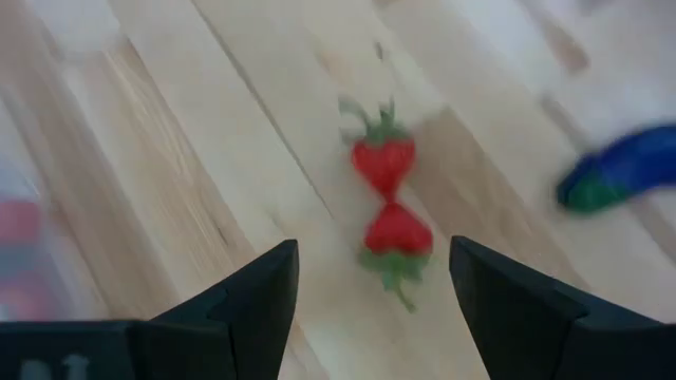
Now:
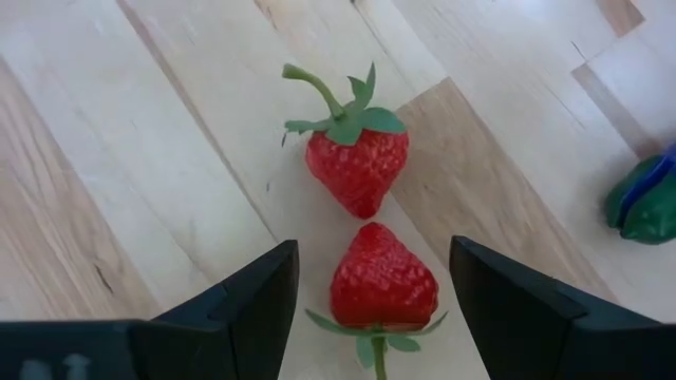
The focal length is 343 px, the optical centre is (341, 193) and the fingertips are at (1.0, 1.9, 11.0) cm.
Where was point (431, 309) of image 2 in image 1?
[427, 248]
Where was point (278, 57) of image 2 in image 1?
[332, 92]
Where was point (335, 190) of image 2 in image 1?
[369, 178]
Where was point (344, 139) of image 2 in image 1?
[375, 148]
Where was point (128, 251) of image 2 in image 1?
[236, 218]
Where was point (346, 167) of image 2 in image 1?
[376, 165]
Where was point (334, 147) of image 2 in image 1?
[368, 152]
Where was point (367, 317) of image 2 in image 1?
[387, 251]
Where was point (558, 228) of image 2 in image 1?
[525, 209]
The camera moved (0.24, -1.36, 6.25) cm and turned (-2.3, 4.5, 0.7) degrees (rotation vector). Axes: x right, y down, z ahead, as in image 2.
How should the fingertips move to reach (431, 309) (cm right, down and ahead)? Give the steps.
Same point in image 1: (427, 248)
Lens distortion: small
Without the rotation = (427, 248) rotated by (2.3, -4.5, -0.7) degrees = (399, 232)
Shift in y = 232 - 309 = -77 px
Pixels from centre = 232 - 193 = 39 px
Depth = (focal length * move down - pixels from centre * move ahead) / shift = (343 * (-1.36) - 39 * 6.25) / (-77) = (-466.48 - 243.75) / (-77) = -710.23 / (-77) = 9.2 cm
Right of the camera = (x - centre x) * depth / focal length = (431 - 341) * 9.2 / 343 = 2.4 cm
Down from the camera = (y - centre y) * depth / focal length = (309 - 193) * 9.2 / 343 = 3.1 cm
Offset = (right, down, depth) - fingertips = (2.4, 3.1, 9.2) - (1.0, 1.9, 11.0) = (1.4, 1.2, -1.8) cm
If I closed now, would that point be between the fingertips? yes
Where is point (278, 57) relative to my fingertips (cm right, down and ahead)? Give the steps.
Same point in image 1: (332, 92)
Lens distortion: small
Without the rotation = (332, 92) rotated by (2.3, -4.5, -0.7) degrees = (303, 77)
Shift in x = 303 - 278 = 25 px
Pixels from centre = 303 - 341 = -38 px
Depth = (focal length * move right - pixels from centre * move ahead) / shift = (343 * 0.24 - (-38) * 6.25) / 25 = (82.32 - (-237.5)) / 25 = 319.82 / 25 = 12.8 cm
Right of the camera = (x - centre x) * depth / focal length = (278 - 341) * 12.8 / 343 = -2.4 cm
Down from the camera = (y - centre y) * depth / focal length = (57 - 193) * 12.8 / 343 = -5.1 cm
Offset = (right, down, depth) - fingertips = (-2.4, -5.1, 12.8) - (1.0, 1.9, 11.0) = (-3.4, -7.0, 1.8) cm
If I closed now, would that point be between the fingertips? no
